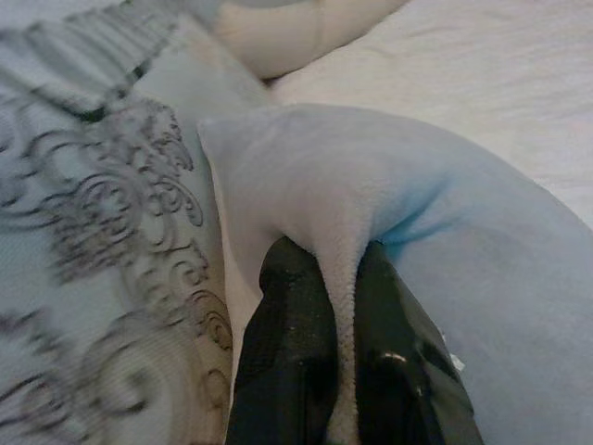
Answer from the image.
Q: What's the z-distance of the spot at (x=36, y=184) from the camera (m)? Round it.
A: about 0.14 m
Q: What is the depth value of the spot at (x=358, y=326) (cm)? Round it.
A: about 6 cm
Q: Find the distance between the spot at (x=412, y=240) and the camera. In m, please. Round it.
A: about 0.11 m
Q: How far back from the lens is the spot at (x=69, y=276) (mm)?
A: about 127 mm
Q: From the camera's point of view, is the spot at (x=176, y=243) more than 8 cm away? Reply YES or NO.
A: YES
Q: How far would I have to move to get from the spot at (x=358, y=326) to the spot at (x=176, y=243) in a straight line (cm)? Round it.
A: about 13 cm
